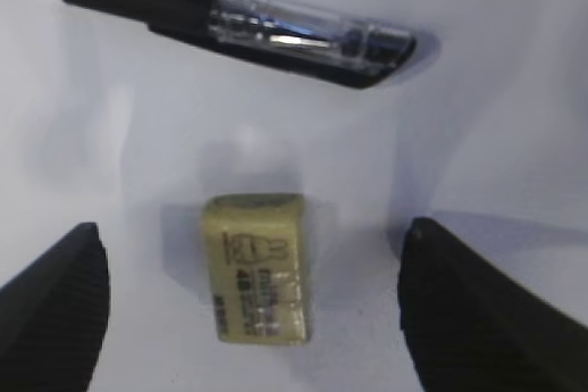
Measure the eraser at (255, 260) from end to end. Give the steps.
Real size ~ 3.3 cm
Edge pixels: (252, 194), (259, 343)
Apparent size = sqrt((259 - 252)**2 + (343 - 194)**2) = 149 px
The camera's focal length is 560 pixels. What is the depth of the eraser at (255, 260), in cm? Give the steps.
Distance from the camera = focal length * real size / apparent size = 560 * 3.3 / 149 = 12.4 cm
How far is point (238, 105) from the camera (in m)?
0.120
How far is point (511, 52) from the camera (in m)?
0.107
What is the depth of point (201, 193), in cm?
13.0
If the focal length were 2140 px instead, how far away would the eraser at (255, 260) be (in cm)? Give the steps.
Distance from the camera = focal length * real size / apparent size = 2140 * 3.3 / 149 = 47.4 cm
